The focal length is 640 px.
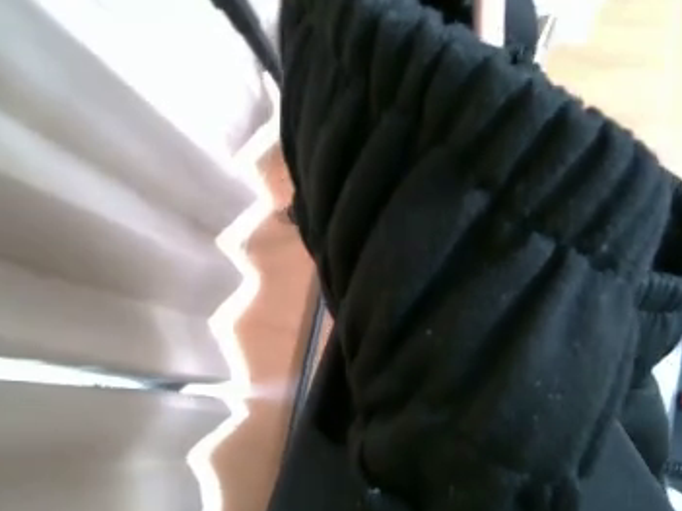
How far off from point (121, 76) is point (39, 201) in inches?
8.36

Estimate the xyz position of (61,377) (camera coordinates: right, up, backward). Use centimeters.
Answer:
(-38.7, -17.1, -90.4)

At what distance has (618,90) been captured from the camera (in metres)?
1.313

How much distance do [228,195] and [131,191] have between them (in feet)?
0.946

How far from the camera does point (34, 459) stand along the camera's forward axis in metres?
0.895

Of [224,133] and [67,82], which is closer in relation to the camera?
[67,82]

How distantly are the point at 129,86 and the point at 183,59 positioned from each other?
0.202 m

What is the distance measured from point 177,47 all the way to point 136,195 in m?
0.257

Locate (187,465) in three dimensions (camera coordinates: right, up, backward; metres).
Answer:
(-0.313, -0.433, -1.311)

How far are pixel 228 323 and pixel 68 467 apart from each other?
0.508 meters

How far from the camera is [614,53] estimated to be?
1336mm

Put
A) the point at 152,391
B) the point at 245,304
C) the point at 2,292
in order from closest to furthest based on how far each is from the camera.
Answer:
the point at 2,292, the point at 152,391, the point at 245,304

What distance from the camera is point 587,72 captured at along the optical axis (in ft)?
4.397

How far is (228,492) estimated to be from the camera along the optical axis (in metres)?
1.314

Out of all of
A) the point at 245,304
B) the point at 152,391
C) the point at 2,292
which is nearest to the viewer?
the point at 2,292

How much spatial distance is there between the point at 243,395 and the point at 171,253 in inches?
15.51

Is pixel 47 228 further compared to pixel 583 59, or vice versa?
pixel 583 59

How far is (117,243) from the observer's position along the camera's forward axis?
3.232 feet

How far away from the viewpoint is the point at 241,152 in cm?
131.4

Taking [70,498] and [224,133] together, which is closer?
[70,498]

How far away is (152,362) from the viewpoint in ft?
3.596

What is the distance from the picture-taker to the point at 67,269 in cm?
92.3

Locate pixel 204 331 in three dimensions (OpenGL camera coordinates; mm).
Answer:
(-279, -158, -1336)
